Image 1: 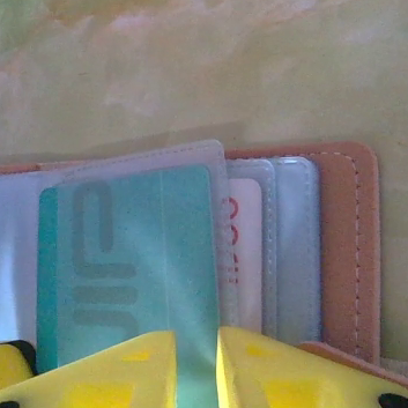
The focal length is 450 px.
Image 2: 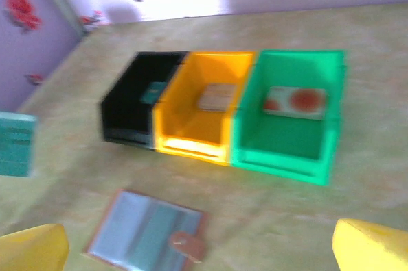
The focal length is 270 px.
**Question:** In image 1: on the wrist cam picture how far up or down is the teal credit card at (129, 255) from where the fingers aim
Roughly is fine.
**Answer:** 1 cm up.

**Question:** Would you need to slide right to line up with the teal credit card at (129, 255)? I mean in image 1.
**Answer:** No.

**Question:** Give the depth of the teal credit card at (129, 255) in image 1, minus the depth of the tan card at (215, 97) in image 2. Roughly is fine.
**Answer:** -36 cm.

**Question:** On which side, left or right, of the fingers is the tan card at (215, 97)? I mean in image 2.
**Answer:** Right.

